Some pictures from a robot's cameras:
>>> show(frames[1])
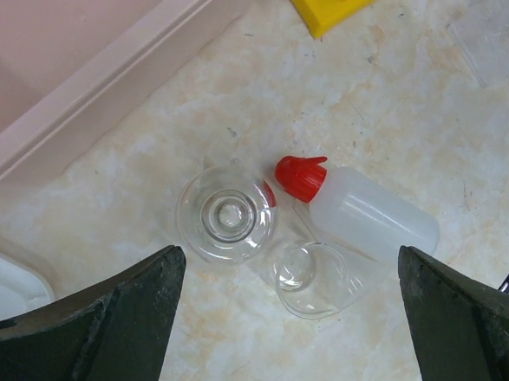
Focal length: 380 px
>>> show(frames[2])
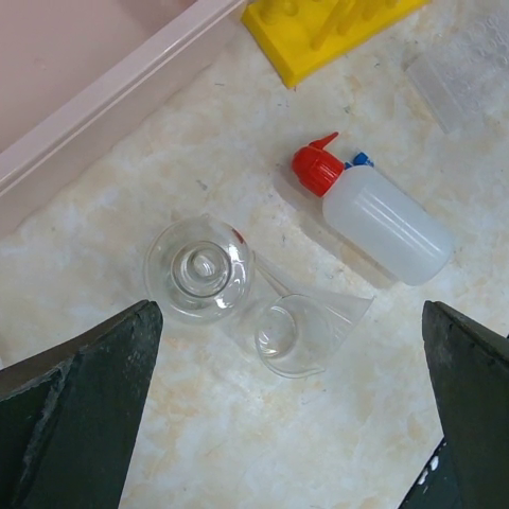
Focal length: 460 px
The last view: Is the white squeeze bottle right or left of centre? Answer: right
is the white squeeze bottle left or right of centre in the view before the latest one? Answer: right
